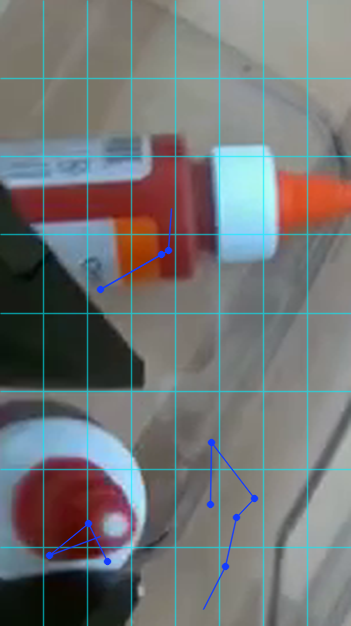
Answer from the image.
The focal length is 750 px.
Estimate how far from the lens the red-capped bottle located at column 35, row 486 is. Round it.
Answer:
11 centimeters
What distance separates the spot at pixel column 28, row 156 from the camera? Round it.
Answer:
18 centimeters
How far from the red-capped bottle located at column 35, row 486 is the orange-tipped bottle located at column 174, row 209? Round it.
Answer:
9 centimeters
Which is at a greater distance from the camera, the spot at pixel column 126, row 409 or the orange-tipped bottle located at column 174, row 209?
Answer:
the spot at pixel column 126, row 409
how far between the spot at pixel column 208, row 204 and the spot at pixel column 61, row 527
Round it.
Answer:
9 centimeters
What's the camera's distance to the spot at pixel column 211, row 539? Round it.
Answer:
21 centimeters
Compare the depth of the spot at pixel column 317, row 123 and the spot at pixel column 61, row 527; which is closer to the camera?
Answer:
the spot at pixel column 61, row 527
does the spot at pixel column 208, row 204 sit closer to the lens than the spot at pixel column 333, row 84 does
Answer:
yes
